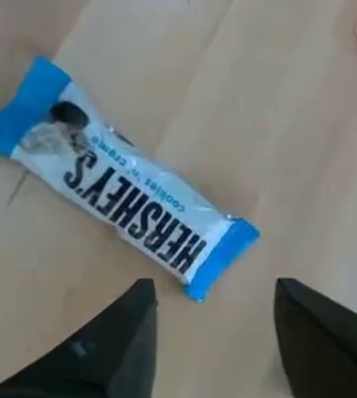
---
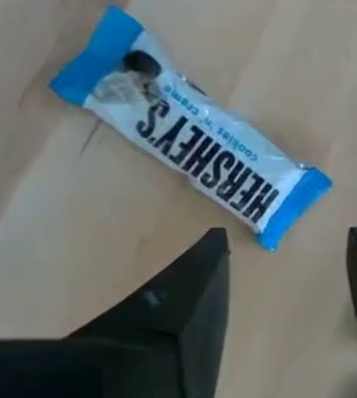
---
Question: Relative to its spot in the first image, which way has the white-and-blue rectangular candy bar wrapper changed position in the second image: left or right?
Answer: right

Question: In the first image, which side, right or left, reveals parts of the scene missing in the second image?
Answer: right

